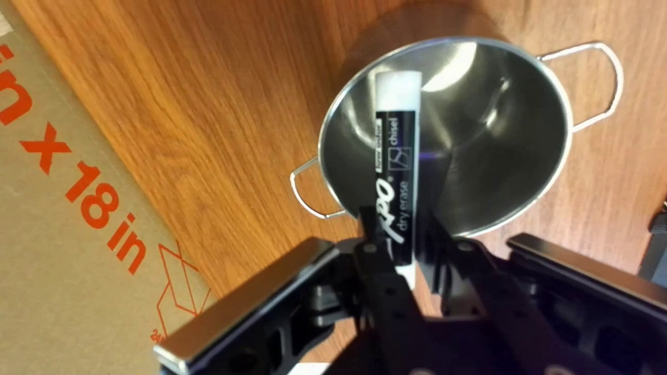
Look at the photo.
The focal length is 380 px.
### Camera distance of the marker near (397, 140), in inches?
approx. 5.9 inches

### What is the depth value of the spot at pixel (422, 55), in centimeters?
approx. 20.1 centimeters

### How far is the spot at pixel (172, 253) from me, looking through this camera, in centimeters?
approx. 31.8 centimeters

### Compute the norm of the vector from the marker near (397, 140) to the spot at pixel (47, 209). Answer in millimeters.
approx. 199 millimeters

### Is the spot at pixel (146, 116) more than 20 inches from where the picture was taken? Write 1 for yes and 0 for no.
0

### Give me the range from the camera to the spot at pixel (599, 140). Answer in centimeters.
approx. 22.4 centimeters

